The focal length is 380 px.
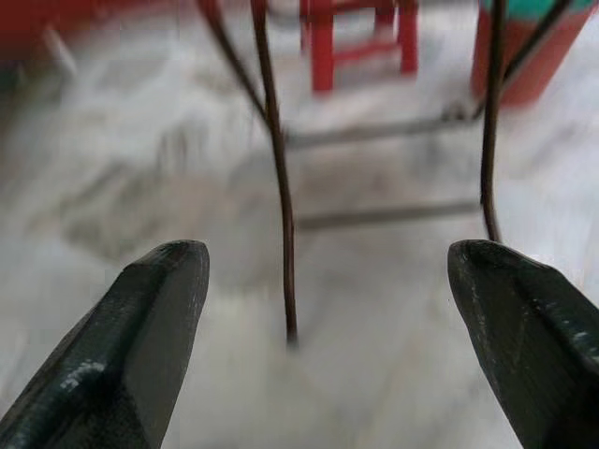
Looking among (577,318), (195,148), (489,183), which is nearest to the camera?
(577,318)

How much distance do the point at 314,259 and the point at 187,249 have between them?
0.782 metres

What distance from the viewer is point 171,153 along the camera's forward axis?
1120mm

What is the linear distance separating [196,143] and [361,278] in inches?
25.53

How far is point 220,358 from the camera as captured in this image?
789 mm

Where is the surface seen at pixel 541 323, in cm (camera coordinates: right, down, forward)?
(4.1, 1.6, 6.3)

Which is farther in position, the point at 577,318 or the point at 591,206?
the point at 591,206

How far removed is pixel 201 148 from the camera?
1.112 metres

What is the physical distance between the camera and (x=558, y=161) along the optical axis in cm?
89.4

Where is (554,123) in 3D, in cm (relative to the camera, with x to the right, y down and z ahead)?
(64.8, -26.2, 95.4)

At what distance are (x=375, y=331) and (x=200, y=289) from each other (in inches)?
28.68

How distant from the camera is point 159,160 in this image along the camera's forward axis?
1.112 metres

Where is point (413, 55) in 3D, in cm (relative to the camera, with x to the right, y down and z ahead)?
(33.3, -50.7, 111.1)

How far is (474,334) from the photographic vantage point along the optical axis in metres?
0.090

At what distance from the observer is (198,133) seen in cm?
115.3

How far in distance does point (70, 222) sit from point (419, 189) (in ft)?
3.038

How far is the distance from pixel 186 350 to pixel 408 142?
985 mm

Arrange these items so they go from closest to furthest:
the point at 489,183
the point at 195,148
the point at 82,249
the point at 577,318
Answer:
the point at 577,318, the point at 489,183, the point at 82,249, the point at 195,148

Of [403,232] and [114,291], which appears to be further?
[403,232]

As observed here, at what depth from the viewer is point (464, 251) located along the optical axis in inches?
3.66

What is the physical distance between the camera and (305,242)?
34.91 inches
